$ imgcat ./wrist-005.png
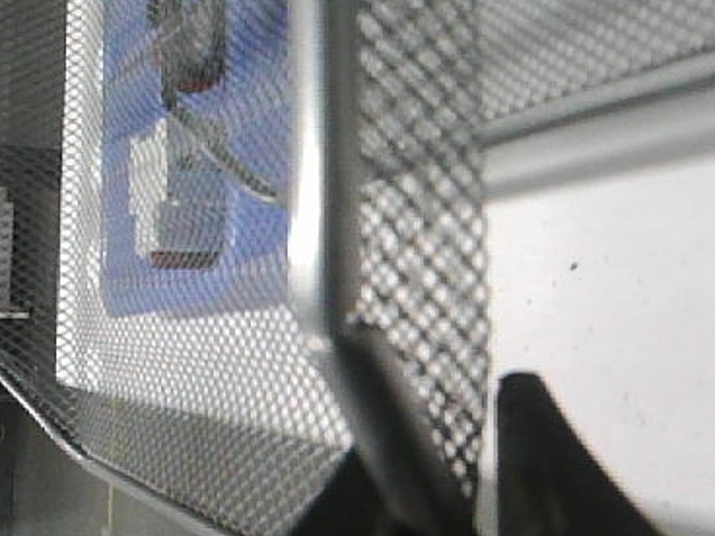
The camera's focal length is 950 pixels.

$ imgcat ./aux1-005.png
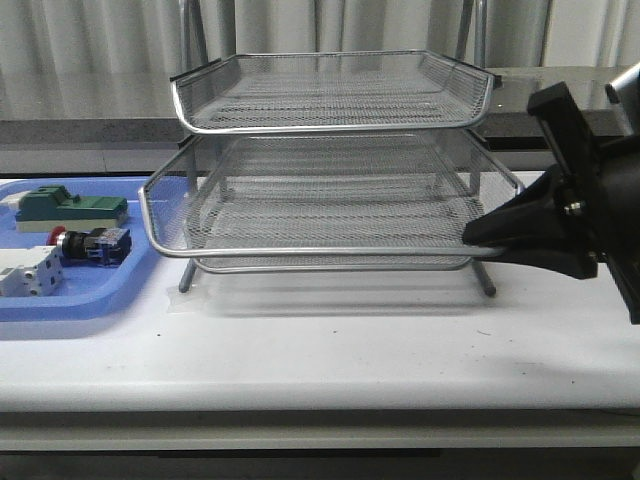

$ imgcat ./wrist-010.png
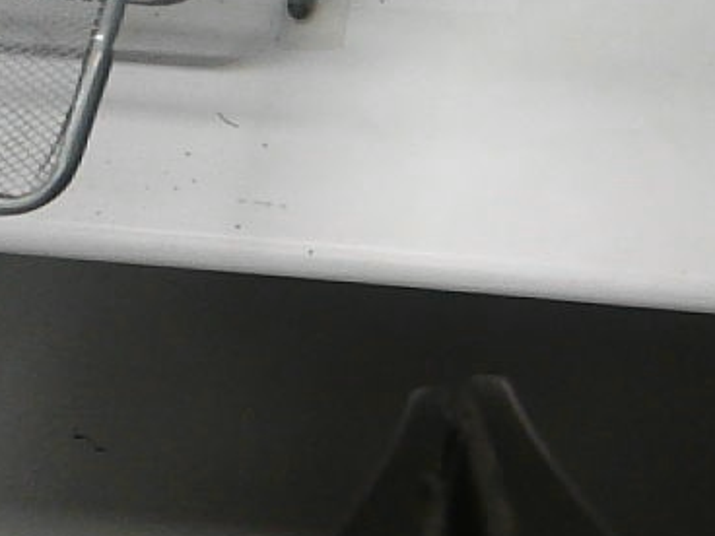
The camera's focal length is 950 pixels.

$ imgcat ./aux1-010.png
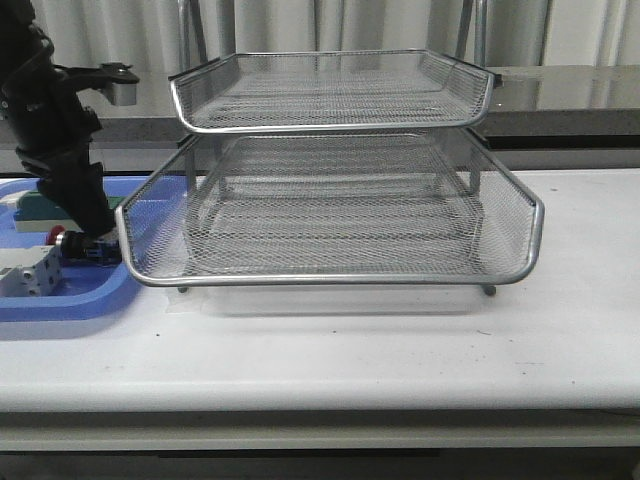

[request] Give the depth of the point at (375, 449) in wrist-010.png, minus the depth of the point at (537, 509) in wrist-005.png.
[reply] 1036 mm.
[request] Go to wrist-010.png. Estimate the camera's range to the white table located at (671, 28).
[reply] 401 mm.
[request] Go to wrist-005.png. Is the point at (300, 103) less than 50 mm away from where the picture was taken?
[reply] No.
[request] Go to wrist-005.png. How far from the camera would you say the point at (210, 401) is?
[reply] 237 mm.
